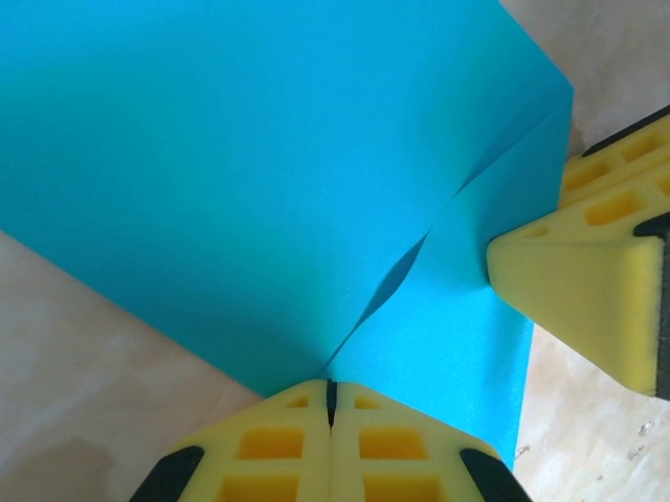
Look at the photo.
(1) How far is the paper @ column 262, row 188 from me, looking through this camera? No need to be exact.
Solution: 3 inches
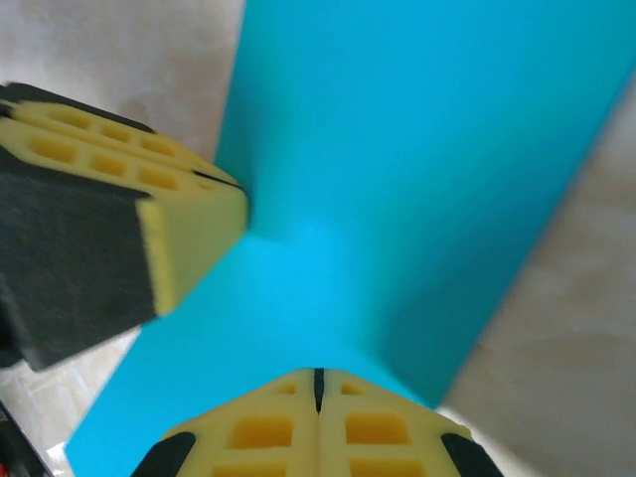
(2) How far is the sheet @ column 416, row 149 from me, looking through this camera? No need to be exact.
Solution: 4 inches
